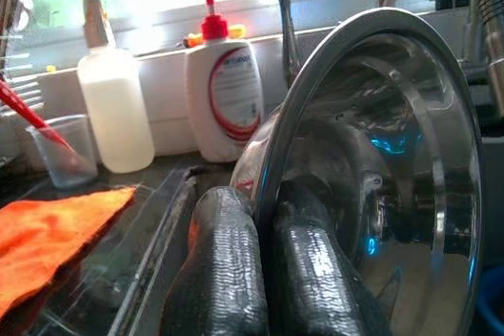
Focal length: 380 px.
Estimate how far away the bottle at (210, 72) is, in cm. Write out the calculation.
Actual span ≈ 8.3 cm
Edges: (185, 73), (258, 71)
Span in the image = sqrt((258 - 185)^2 + (73 - 71)^2) = 73 px
Distance from the camera = focal length * actual span / span in the image = 380 * 8.3 / 73 = 43.2 cm
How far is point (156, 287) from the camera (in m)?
0.26
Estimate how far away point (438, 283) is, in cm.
17.3
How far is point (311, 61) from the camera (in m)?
0.09
